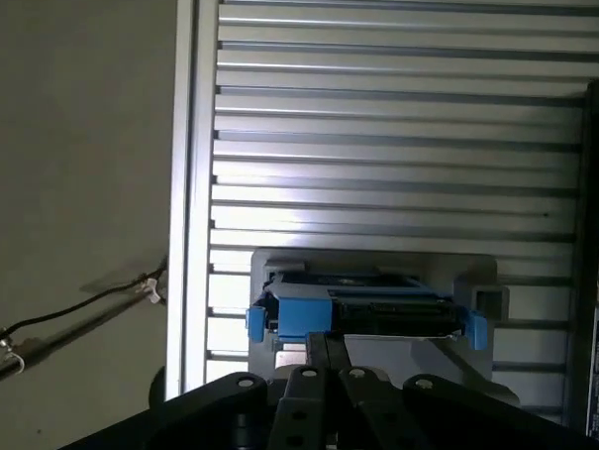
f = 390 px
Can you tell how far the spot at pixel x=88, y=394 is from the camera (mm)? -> approximately 1140 millimeters
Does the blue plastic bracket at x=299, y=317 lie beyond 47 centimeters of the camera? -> no
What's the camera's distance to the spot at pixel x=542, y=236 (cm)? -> approximately 35.1 centimeters
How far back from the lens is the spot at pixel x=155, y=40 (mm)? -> approximately 1156 millimeters
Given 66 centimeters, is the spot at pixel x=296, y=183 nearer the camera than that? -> yes
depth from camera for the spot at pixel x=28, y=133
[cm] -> approximately 116.4 centimeters
